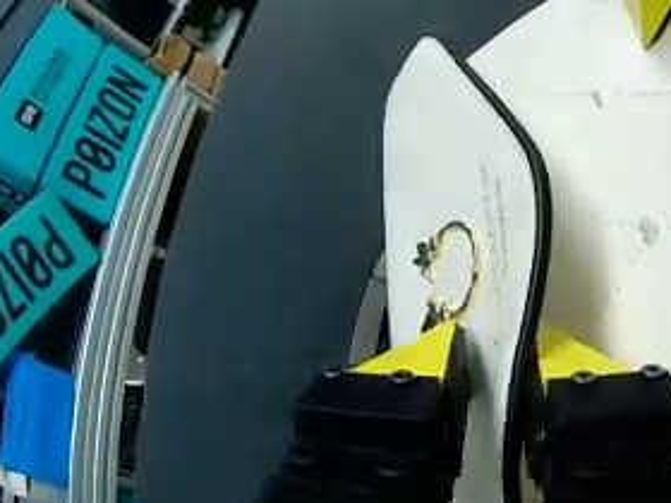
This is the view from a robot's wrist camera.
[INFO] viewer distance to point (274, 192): 37 centimeters
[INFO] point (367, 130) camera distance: 30 centimeters
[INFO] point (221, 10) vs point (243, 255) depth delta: 333 centimeters
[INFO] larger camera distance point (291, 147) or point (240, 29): Point (240, 29)
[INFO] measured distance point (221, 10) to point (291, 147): 388 centimeters
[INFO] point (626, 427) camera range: 7 centimeters
